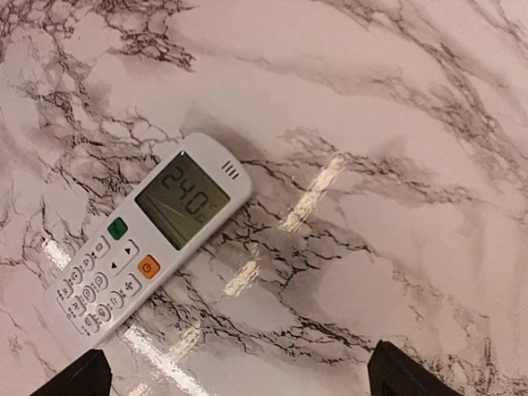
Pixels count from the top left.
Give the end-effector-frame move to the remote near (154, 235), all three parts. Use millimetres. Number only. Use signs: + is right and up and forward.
[-42, 11, 68]
